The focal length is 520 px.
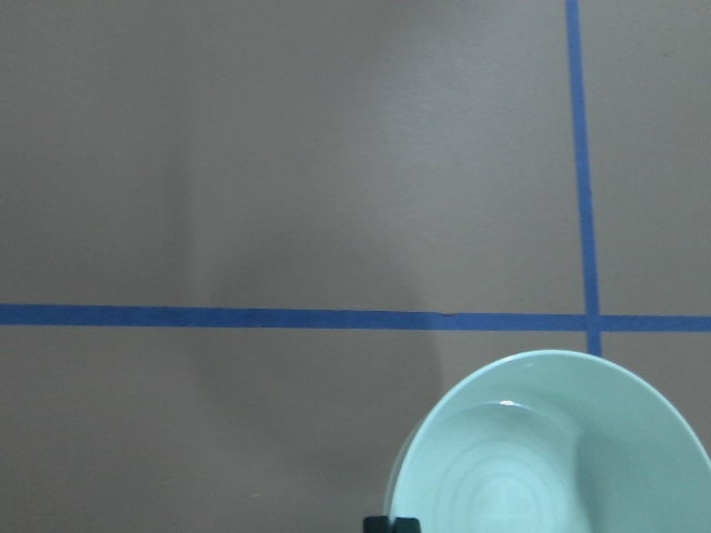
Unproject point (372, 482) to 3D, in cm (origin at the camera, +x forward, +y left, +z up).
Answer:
(26.2, -0.9, -10.9)

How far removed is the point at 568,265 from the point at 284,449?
0.190 metres

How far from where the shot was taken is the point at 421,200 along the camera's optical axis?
0.943ft

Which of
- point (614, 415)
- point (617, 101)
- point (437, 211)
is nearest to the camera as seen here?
point (614, 415)

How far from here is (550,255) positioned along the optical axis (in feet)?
0.988

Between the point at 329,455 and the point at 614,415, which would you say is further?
the point at 329,455

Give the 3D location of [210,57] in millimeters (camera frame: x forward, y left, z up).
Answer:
(271, 76, 111)

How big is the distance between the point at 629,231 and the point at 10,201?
339mm

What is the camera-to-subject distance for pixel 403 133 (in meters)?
0.289

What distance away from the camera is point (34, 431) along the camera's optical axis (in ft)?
0.762

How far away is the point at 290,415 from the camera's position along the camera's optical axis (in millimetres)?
258

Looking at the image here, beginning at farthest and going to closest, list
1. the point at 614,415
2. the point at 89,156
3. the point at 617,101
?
the point at 617,101 → the point at 89,156 → the point at 614,415

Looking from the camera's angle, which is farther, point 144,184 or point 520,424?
point 144,184

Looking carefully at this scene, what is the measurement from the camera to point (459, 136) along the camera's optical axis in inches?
11.68

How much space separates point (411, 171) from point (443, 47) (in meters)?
0.079

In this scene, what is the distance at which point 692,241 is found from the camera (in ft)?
1.069

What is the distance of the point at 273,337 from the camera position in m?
0.261

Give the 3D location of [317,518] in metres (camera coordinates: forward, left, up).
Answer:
(0.254, 0.019, -0.123)

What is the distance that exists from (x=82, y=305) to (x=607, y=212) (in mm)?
295

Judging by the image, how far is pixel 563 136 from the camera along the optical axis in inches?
12.28

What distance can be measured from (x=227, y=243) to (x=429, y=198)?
11.3cm

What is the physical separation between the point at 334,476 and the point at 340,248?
11.6cm
